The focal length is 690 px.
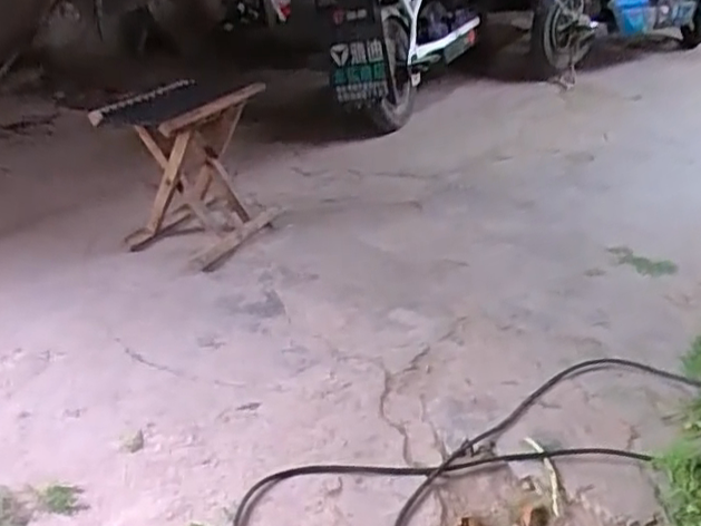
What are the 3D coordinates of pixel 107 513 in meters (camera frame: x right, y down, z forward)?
(-0.349, 0.359, 0.993)

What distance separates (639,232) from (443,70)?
1.222 meters

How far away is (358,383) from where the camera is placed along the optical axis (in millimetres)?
1212

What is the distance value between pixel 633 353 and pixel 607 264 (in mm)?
306

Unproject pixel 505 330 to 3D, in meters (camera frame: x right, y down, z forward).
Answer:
(0.293, 0.128, 1.310)

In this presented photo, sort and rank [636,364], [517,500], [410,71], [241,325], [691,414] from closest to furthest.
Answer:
[517,500], [691,414], [636,364], [241,325], [410,71]

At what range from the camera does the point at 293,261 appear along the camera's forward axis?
150.1 centimetres

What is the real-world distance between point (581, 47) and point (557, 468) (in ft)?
7.040

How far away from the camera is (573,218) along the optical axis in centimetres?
166.4

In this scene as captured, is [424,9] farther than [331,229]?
Yes

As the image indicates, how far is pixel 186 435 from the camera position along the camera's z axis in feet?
4.002

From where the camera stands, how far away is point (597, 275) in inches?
57.09

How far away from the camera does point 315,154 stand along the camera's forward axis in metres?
1.975

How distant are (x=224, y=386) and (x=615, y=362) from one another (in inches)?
28.25

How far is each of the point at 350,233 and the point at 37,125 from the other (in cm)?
134.0

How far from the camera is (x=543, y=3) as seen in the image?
269.1cm

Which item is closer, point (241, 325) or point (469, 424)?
point (469, 424)

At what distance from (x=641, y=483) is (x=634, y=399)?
0.194 metres

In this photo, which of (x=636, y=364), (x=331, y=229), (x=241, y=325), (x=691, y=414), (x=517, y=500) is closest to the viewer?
(x=517, y=500)

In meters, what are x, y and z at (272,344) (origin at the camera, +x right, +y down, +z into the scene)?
(-0.148, 0.156, 1.317)

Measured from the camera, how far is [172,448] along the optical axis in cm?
116.5

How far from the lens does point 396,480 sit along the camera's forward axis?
1.009m

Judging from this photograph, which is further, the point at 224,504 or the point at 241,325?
the point at 241,325
